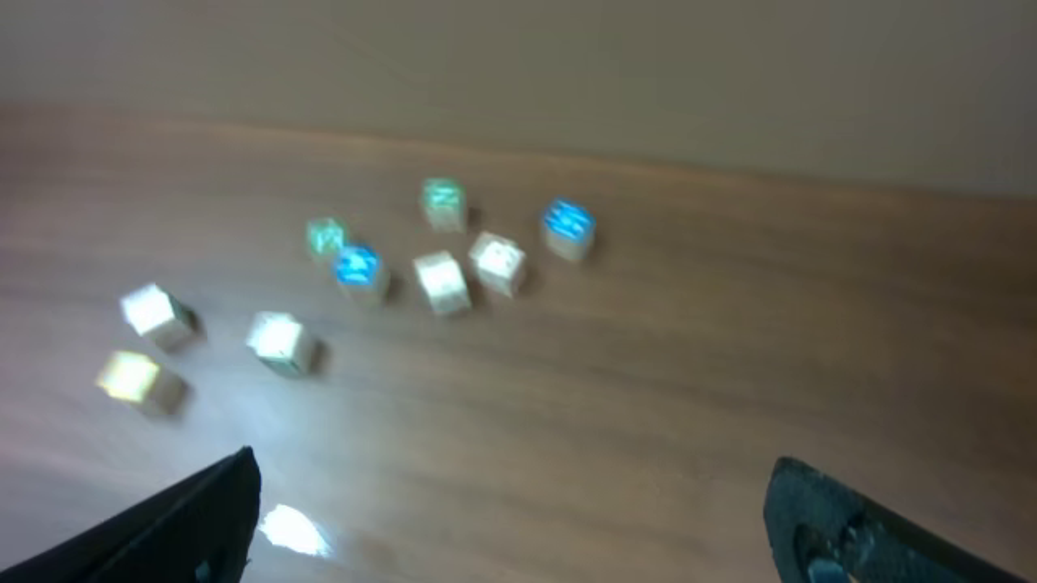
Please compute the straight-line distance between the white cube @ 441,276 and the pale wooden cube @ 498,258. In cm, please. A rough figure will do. 5 centimetres
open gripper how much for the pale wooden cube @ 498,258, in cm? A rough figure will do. 5 centimetres
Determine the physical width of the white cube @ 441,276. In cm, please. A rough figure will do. 3 centimetres
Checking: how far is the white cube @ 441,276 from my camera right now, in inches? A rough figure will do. 16 inches
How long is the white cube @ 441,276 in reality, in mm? 52 millimetres
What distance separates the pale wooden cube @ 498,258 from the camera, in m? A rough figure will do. 0.42 metres
